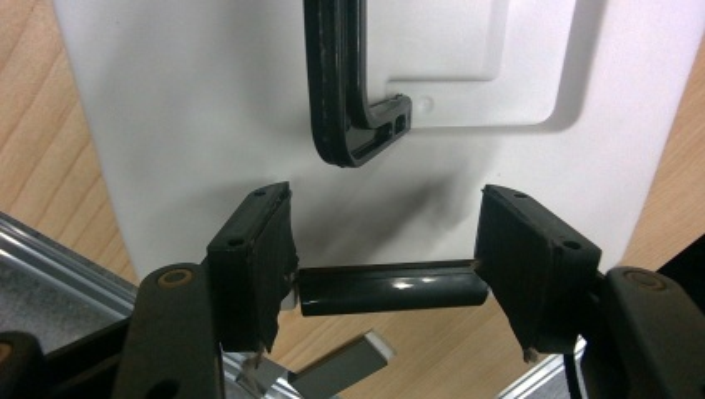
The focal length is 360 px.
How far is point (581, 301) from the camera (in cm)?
7.1
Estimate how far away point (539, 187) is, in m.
0.12
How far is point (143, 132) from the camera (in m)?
0.10
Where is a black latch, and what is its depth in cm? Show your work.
Pixel: (391, 290)
Edge pixels: (391, 265), (393, 310)
Apparent span = √((393 − 391)² + (310 − 265)²) = 45 px
Real span ≈ 1.6 cm
Depth = focal length × real span / apparent span = 360 × 1.6 / 45 = 12.8 cm
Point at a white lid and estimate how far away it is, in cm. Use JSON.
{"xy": [207, 107], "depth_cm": 10.2}
